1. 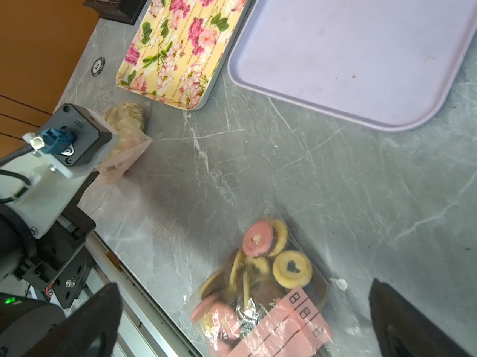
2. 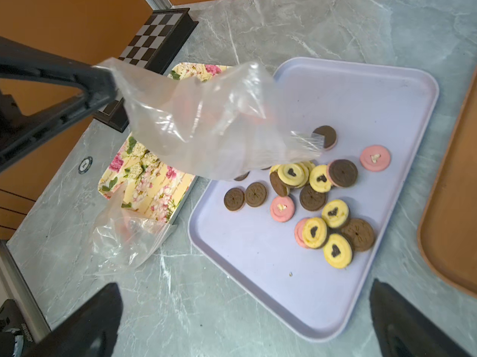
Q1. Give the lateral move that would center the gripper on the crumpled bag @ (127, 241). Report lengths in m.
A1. 0.160 metres left.

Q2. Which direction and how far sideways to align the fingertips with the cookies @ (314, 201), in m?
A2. 0.078 metres right.

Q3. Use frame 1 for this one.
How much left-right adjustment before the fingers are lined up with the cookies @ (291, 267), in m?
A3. 0.034 metres right.

